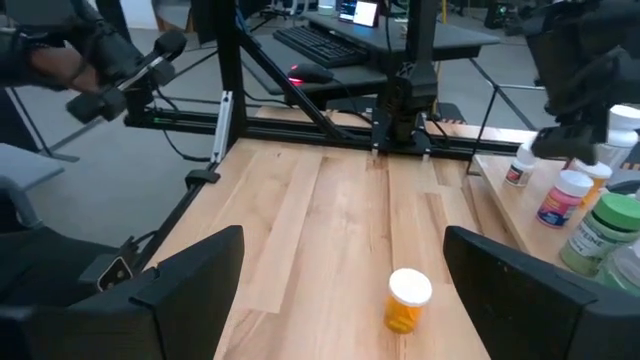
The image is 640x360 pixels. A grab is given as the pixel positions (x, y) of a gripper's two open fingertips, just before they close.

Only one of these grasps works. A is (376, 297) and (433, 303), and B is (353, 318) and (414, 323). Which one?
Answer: A

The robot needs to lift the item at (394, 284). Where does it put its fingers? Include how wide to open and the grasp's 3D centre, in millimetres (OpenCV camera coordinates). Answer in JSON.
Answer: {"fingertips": [[377, 290], [434, 314]], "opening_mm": 66, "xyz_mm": [98, 135, 365]}

